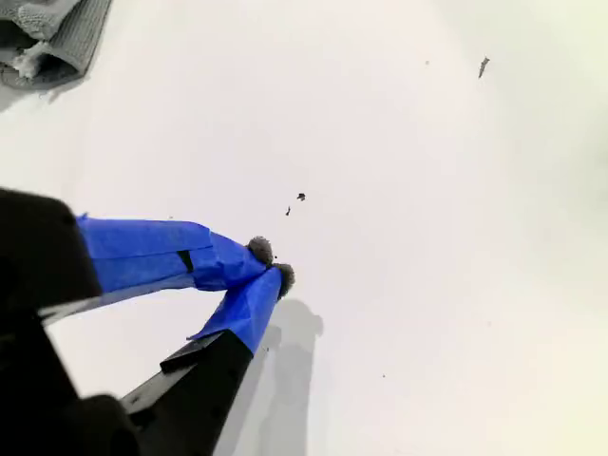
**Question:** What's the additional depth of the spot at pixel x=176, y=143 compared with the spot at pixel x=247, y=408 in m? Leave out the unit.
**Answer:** 0.064

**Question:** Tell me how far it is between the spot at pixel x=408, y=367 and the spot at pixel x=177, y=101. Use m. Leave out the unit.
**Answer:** 0.181

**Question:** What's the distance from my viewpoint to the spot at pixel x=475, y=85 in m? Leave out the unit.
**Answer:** 0.170

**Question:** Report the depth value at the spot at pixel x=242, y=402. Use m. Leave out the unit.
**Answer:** 0.160

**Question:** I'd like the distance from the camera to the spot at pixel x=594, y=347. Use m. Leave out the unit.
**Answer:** 0.126

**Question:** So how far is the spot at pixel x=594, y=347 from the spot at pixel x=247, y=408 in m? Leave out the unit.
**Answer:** 0.115

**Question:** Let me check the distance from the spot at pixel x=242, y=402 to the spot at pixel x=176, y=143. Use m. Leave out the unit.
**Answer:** 0.133

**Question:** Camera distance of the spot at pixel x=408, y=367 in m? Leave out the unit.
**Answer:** 0.142

